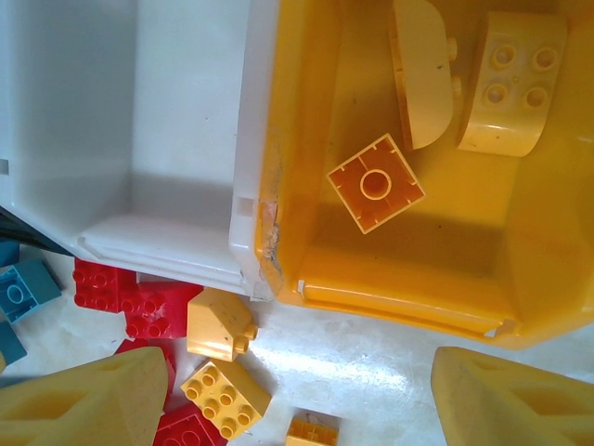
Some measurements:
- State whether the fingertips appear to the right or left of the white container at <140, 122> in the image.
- Right
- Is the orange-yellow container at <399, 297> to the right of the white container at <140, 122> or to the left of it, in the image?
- Right
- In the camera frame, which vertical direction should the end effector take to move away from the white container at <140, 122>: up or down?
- Down
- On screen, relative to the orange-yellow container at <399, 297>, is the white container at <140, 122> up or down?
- Up
